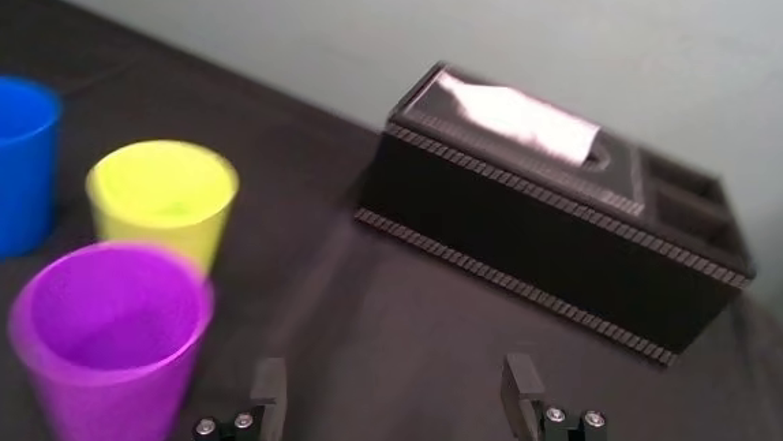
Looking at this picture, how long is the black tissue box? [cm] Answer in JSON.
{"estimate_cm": 23.7}
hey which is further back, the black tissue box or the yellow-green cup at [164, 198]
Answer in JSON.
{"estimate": "black tissue box"}
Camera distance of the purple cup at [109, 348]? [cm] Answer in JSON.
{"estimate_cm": 24.0}
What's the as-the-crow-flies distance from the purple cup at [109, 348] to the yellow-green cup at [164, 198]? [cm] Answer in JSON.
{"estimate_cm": 8.3}
